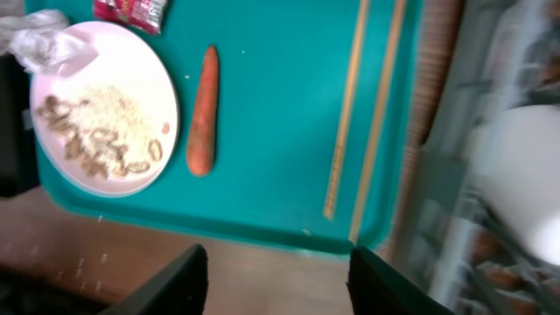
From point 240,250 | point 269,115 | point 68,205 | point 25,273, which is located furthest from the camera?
point 25,273

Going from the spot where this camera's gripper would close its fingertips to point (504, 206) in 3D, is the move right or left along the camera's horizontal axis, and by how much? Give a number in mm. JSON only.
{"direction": "right", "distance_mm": 142}

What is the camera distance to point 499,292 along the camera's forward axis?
25.6cm

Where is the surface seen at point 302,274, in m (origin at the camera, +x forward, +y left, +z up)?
(0.315, -0.028, -0.131)

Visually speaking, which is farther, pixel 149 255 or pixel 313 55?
pixel 149 255

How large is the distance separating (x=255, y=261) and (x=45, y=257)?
308 mm

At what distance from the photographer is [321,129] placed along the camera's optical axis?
283 millimetres

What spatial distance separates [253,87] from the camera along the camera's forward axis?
290 mm

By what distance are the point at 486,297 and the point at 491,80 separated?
19.3 centimetres

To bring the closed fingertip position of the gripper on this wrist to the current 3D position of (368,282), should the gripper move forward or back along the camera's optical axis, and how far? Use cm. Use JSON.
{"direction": "back", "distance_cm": 1.8}

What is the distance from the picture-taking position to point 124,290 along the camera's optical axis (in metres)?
0.37

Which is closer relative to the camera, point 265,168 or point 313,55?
point 313,55

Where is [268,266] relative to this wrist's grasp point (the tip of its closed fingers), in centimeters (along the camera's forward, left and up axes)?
(22.7, 1.0, -9.0)

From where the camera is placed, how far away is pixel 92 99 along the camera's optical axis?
32.1cm

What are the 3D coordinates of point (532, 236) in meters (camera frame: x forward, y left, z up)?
(0.161, -0.146, -0.046)

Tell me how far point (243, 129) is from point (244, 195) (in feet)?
0.24

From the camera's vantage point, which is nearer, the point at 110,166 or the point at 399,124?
the point at 399,124

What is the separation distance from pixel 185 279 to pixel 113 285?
1.268 ft

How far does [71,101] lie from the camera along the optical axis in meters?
0.33

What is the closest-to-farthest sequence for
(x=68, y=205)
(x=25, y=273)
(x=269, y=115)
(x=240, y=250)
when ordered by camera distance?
(x=269, y=115)
(x=240, y=250)
(x=68, y=205)
(x=25, y=273)

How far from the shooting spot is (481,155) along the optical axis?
16.8 cm

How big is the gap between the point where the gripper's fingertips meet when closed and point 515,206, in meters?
0.16

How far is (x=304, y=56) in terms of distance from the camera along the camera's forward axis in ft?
0.90

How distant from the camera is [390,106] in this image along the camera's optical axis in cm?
26.4

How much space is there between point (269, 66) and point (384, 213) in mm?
185

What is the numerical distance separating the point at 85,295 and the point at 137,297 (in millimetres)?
436

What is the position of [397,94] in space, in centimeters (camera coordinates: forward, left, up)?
(25.8, -11.0, 5.7)
